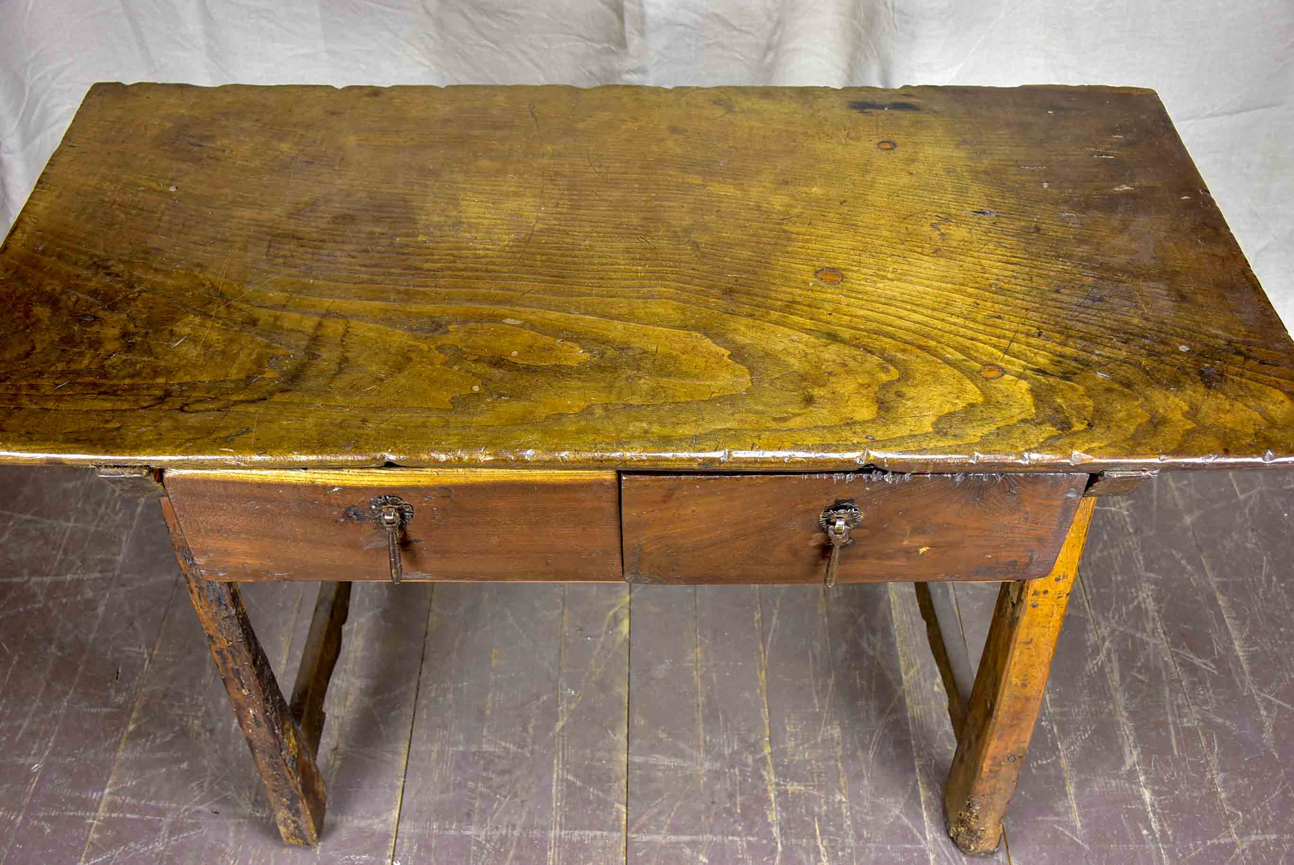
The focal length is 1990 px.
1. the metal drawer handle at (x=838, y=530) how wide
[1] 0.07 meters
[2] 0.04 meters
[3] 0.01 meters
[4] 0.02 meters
2
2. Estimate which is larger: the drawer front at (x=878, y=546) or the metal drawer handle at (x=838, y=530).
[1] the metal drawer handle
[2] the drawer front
2
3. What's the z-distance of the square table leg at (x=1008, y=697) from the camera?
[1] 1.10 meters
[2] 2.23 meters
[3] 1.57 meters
2
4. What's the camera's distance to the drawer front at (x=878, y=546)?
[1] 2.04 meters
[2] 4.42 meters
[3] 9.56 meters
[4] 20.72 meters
1
